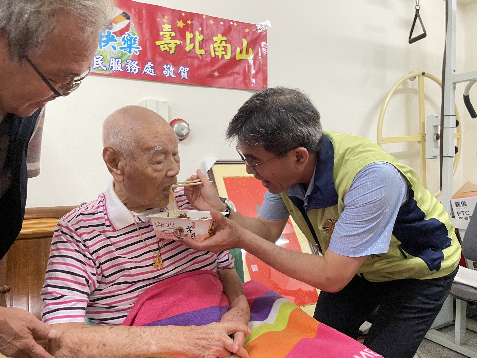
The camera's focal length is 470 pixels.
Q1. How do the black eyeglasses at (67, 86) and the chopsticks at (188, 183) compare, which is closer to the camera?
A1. black eyeglasses

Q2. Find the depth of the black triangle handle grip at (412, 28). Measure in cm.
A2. 267.9

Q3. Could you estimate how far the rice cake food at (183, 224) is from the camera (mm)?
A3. 1057

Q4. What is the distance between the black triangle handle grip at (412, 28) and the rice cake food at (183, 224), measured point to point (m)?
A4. 2.188

